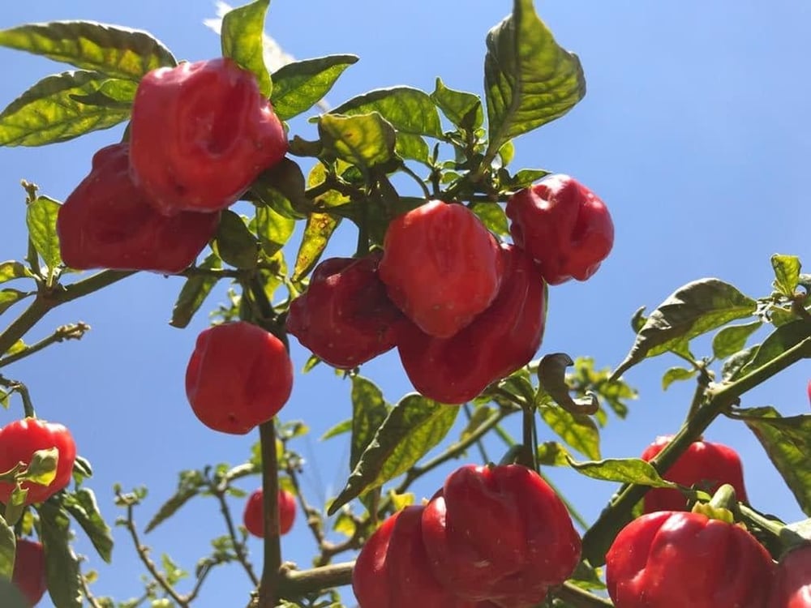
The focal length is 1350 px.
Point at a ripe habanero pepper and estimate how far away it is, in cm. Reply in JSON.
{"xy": [201, 135], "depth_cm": 36.5}
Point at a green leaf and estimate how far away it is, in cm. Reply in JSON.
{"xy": [688, 318], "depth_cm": 42.6}
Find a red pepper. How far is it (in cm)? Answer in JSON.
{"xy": [126, 223], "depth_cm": 38.9}
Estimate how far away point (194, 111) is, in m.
0.364
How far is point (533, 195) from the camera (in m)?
0.406
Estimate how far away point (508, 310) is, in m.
0.394
